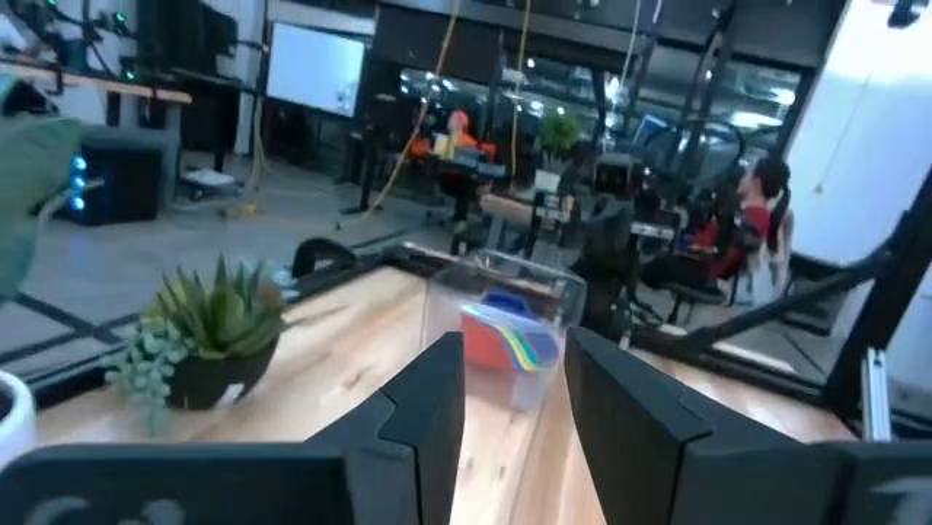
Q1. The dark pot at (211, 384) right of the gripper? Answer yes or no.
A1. No.

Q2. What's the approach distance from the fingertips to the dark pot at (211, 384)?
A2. 7.9 in in the pointing direction.

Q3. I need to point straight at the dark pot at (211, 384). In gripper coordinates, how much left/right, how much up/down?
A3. You'd move 8.0 in left and 5.7 in down.

